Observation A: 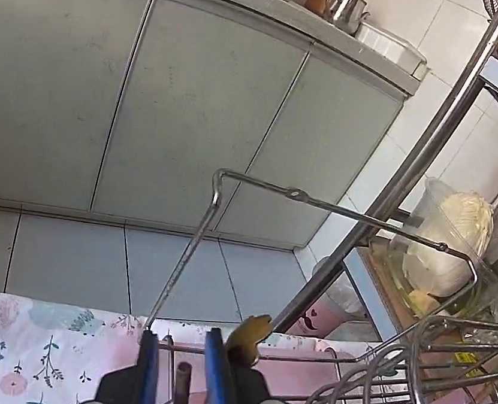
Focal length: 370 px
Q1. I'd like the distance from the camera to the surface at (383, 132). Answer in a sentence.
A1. The surface at (383, 132) appears at a camera distance of 111.4 cm.

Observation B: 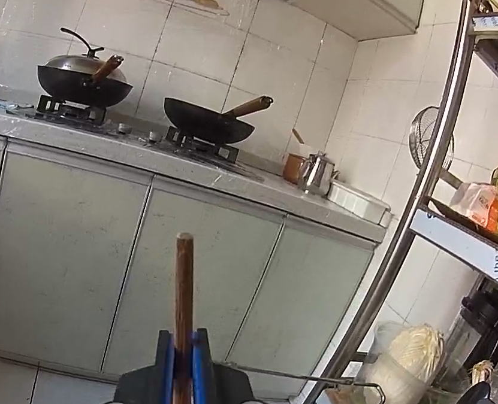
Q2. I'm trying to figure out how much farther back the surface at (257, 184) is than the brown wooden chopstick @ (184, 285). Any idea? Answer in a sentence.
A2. With the brown wooden chopstick @ (184, 285) set to zero depth, the surface at (257, 184) sits at 91.2 cm.

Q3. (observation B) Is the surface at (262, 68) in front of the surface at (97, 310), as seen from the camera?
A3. No.

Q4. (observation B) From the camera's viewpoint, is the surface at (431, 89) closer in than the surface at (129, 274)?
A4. No.

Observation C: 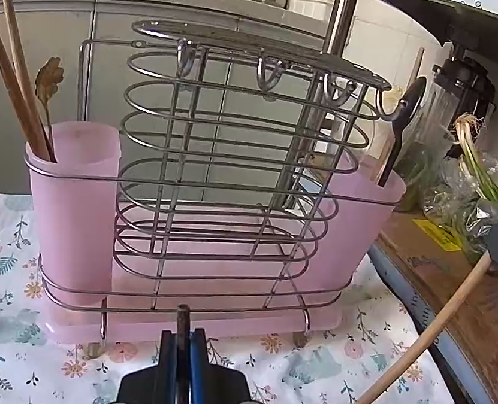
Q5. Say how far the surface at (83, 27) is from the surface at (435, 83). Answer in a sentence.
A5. In the real scene, the surface at (83, 27) and the surface at (435, 83) are separated by 83.8 cm, point to point.

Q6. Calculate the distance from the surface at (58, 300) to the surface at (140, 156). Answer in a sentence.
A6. The Euclidean distance from the surface at (58, 300) to the surface at (140, 156) measures 90.1 cm.

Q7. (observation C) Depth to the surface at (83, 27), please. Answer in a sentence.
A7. The estimated depth of the surface at (83, 27) from the camera is 81.6 cm.

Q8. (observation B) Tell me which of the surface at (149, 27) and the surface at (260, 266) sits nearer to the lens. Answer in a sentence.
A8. Comparing the surface at (149, 27) with the surface at (260, 266), the nearer to the camera is the surface at (260, 266).

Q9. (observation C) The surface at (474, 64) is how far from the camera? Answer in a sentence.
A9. The surface at (474, 64) is at a depth of 61.9 cm.

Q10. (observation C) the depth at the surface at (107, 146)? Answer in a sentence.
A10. The z-distance from the camera to the surface at (107, 146) is 21.6 cm.

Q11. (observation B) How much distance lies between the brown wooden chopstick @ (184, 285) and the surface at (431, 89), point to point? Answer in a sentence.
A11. In the real scene, the brown wooden chopstick @ (184, 285) and the surface at (431, 89) are separated by 132.6 cm, point to point.

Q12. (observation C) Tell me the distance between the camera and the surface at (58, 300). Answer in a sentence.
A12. The distance between the lens and the surface at (58, 300) is 24.6 cm.

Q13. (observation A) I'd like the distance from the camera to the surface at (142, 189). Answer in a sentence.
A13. The picture puts the surface at (142, 189) at a depth of 101.6 cm.

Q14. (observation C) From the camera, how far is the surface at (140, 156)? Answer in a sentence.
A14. The surface at (140, 156) has a depth from the camera of 110.0 cm.

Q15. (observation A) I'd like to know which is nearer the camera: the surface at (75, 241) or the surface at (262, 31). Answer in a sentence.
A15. Depth-wise, of the surface at (75, 241) and the surface at (262, 31), the nearer is the surface at (262, 31).

